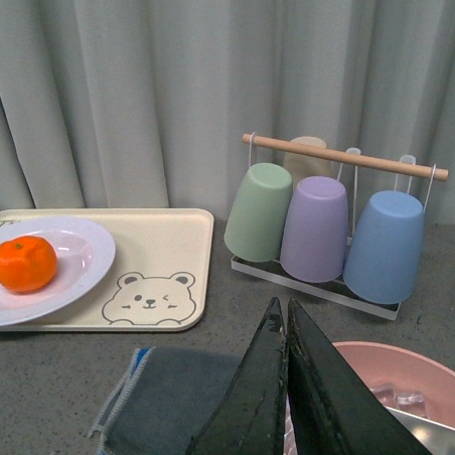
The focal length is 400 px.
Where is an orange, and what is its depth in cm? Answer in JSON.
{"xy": [25, 263], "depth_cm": 47.7}
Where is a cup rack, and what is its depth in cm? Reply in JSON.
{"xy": [334, 291], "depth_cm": 49.0}
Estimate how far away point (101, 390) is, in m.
0.388
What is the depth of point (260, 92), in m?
0.570
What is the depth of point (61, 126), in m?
0.611
